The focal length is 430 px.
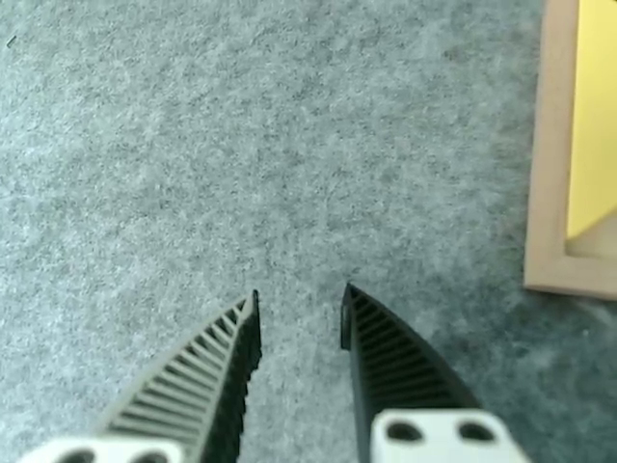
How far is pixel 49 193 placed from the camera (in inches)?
8.58

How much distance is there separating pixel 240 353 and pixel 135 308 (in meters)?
0.094

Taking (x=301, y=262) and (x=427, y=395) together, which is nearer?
(x=427, y=395)

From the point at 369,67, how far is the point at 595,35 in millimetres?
77

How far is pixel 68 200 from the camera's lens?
0.212m

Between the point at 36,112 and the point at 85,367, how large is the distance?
0.144 meters

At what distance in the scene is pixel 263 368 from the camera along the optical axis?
15.8cm

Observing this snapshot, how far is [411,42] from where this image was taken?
0.173m

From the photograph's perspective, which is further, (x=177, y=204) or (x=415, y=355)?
(x=177, y=204)

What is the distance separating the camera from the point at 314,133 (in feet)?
0.579

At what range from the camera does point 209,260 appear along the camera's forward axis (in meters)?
0.178

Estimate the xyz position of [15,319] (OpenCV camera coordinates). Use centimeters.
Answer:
(-13.6, 4.0, 20.4)

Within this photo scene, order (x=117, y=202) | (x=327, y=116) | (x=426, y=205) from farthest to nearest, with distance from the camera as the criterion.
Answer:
(x=117, y=202) > (x=327, y=116) > (x=426, y=205)

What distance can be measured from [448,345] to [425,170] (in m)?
0.061

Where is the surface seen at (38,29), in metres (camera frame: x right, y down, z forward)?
(-0.159, -0.121, 0.257)

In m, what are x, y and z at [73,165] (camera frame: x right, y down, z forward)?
(-0.116, -0.034, 0.217)

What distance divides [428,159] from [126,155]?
0.139 meters

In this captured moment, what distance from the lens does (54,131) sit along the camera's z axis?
0.749 feet

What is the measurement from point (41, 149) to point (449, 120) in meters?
0.203

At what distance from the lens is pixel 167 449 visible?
0.072m

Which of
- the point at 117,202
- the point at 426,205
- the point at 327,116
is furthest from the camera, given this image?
the point at 117,202

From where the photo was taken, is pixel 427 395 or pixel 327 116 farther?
pixel 327 116

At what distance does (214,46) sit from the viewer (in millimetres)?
207
